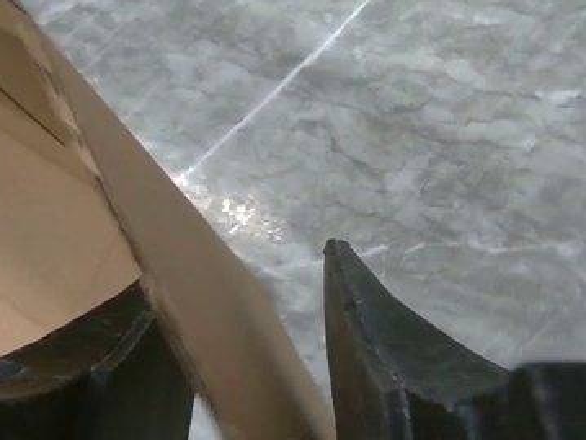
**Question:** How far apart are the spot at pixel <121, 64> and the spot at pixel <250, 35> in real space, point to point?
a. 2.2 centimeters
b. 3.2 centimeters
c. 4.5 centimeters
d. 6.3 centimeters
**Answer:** d. 6.3 centimeters

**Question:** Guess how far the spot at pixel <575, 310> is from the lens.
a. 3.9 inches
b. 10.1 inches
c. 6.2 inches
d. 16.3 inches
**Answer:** b. 10.1 inches

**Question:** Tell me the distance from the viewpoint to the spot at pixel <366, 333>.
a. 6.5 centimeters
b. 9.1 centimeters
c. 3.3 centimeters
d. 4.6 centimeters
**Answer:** b. 9.1 centimeters

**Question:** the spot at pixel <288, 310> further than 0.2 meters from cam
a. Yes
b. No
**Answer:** a. Yes

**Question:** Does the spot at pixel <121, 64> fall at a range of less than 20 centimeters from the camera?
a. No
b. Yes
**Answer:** a. No

